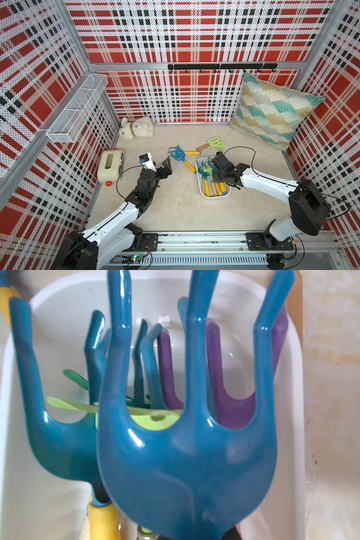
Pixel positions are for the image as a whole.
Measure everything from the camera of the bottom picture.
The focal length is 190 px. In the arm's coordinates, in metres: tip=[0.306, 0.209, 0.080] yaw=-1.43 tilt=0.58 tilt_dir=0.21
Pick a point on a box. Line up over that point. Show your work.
Box: at (16, 500)
Spot straight below the gripper: (197, 526)
Offset right in the image ≈ -0.102 m
Offset up in the image ≈ 0.006 m
Image right, in the arm's axes = (cos(yaw), sin(yaw)) = (cos(-1.43), sin(-1.43)) = (0.140, -0.990)
Image up, in the arm's axes = (-sin(yaw), cos(yaw)) = (0.990, 0.140)
Move = offset right × image right + offset up × image up = -0.102 × (0.140, -0.990) + 0.006 × (0.990, 0.140) = (-0.008, 0.102) m
Goal = tip + move = (0.306, 0.209) + (-0.008, 0.102) = (0.298, 0.311) m
Length of the move = √((-0.008)² + 0.102²) = 0.102 m
Lined up to begin with (within 0.02 m)? 0.102 ≥ 0.02, so no
